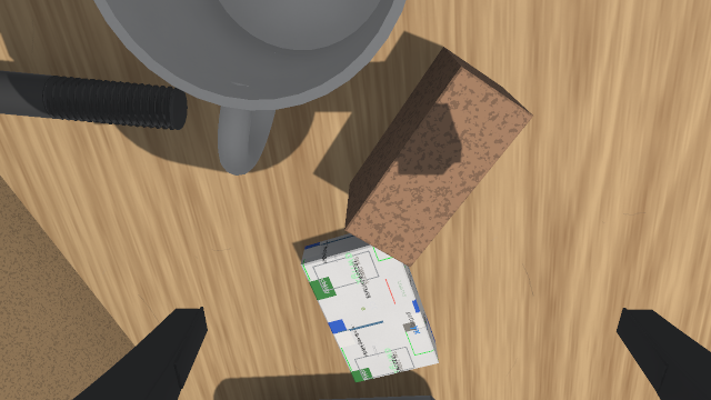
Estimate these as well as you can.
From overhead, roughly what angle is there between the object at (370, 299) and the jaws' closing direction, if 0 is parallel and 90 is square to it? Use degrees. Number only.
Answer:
72
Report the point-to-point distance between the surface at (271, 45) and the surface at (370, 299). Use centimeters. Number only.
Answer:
13.7
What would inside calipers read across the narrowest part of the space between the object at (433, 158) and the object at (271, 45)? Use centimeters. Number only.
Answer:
3.2
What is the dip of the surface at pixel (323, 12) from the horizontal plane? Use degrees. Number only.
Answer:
0
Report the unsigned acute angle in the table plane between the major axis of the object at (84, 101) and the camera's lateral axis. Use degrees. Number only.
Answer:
5
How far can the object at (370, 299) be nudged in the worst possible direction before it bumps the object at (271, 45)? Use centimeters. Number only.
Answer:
7.2
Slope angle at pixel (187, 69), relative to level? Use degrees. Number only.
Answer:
90
